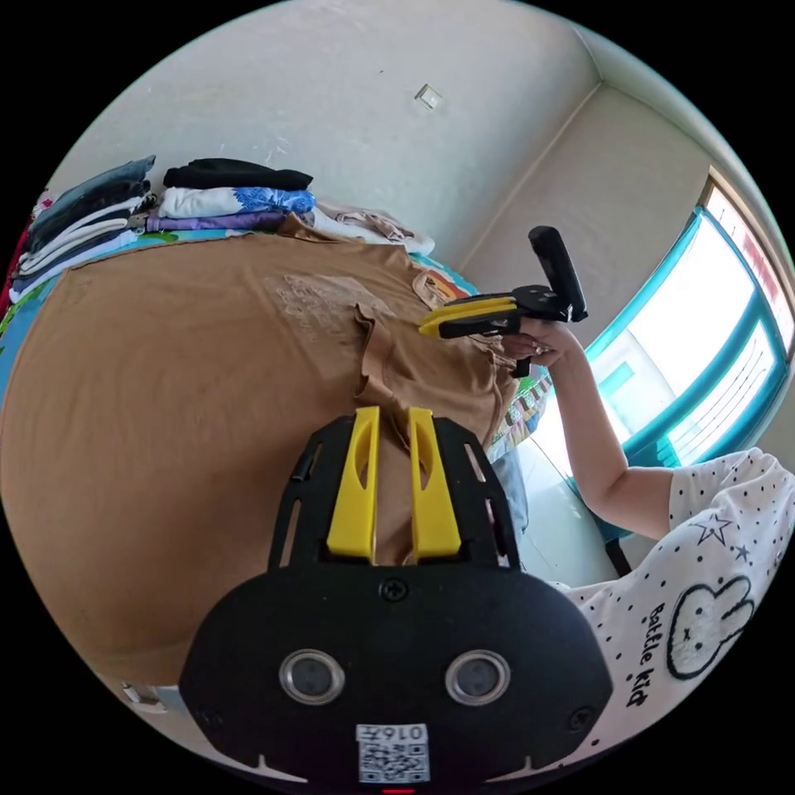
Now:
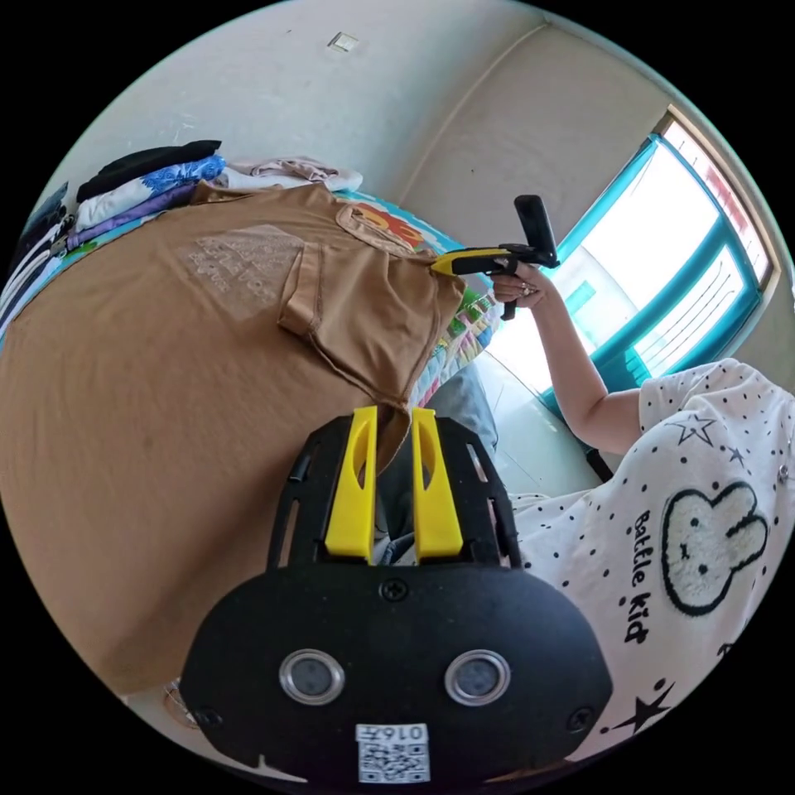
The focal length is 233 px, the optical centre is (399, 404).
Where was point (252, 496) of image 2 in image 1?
hidden
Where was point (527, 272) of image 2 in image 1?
moved
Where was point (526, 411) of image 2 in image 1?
[553, 493]
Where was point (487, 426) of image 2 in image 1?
[520, 510]
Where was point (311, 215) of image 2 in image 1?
[390, 277]
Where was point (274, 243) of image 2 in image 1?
[358, 301]
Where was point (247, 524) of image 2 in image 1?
hidden
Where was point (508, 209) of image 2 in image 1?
hidden
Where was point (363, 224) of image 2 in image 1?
[436, 295]
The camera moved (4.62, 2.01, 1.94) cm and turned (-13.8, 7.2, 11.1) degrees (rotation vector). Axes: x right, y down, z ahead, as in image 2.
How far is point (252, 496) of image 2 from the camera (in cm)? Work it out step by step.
Match in image 1: hidden, so can't triangulate
Depth: about 13.4 cm
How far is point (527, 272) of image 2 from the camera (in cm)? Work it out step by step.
Match in image 1: it moved, so can't triangulate
Depth: about 25.9 cm
